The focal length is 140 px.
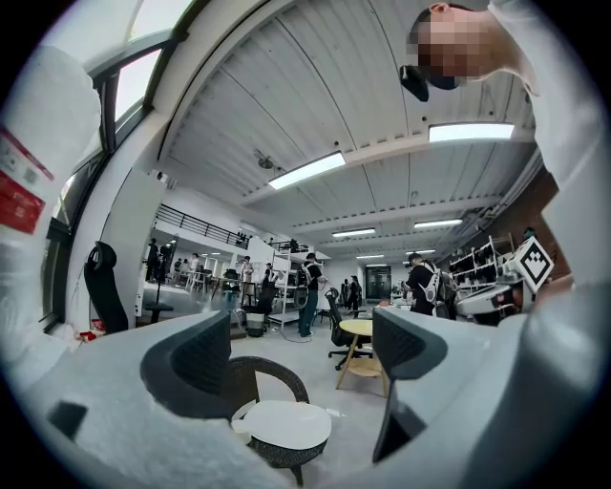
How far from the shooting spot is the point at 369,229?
3.528m

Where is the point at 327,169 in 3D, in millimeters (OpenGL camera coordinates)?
(286, 894, -1724)

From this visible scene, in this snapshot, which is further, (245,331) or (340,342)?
(245,331)

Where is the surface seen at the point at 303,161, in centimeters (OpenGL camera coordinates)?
(-3.9, 120.6, -207.9)

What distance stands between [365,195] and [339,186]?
0.608 metres

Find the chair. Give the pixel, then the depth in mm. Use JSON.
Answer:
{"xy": [274, 371], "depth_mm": 636}

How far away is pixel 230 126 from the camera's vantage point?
1.477 m

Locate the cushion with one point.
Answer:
[286, 422]

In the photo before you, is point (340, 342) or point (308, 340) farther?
point (308, 340)

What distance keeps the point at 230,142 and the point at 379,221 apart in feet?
11.583

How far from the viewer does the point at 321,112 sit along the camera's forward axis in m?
1.312

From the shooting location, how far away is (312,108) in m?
1.273

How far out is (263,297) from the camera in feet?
10.193

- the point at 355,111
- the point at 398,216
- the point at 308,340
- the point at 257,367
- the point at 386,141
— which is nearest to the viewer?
the point at 257,367

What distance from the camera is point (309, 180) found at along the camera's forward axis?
2.513 meters

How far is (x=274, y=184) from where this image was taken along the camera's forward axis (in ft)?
6.886

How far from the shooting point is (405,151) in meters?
1.412

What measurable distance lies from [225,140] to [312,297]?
3.186 metres

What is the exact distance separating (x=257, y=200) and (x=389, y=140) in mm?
2556
